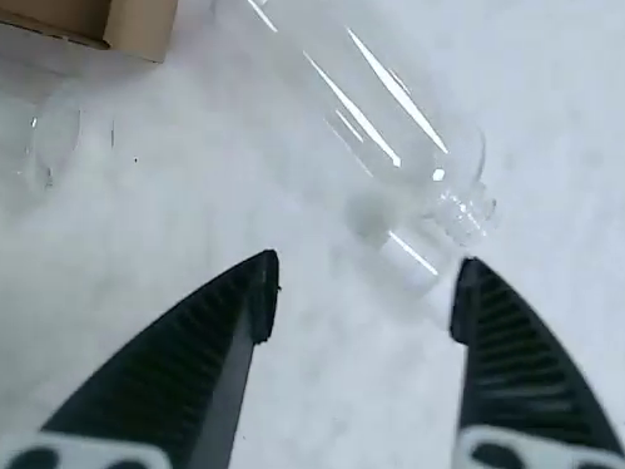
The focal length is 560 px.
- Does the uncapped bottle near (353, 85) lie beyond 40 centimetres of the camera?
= no
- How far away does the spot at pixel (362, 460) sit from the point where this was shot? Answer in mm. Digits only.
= 237
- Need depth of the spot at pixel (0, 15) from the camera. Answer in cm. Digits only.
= 15.5
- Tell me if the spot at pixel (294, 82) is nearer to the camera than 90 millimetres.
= no
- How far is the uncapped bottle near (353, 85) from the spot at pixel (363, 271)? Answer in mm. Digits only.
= 69
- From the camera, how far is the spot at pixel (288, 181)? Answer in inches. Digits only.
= 8.2
